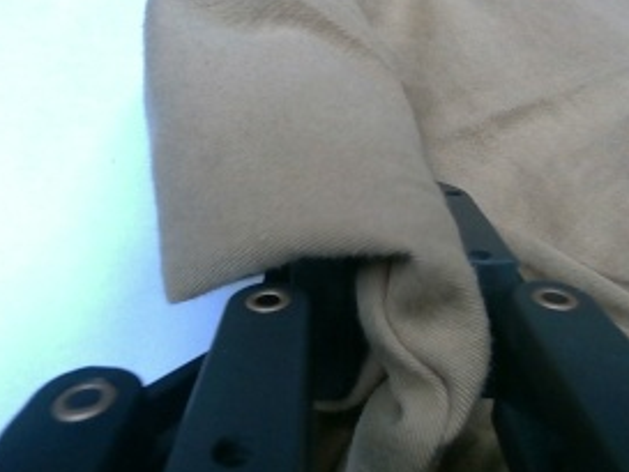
- The point at 58,199 or the point at 461,224, farther from camera?
= point at 58,199
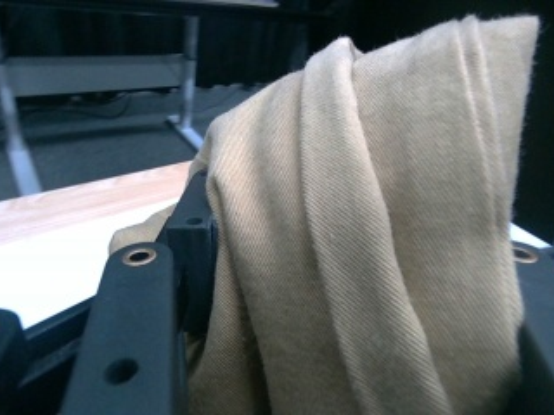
- The point at 369,146 or the point at 40,101, farther from camera?
= point at 40,101
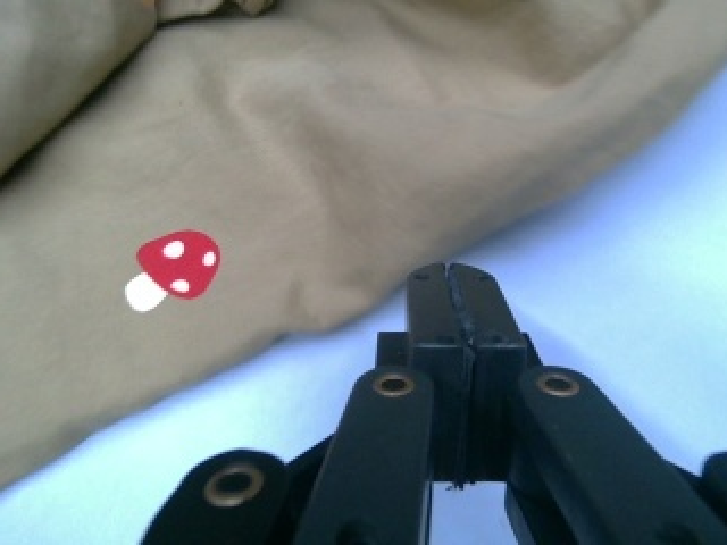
- The point at 73,35 or the point at 473,475, farther from camera?
= point at 73,35
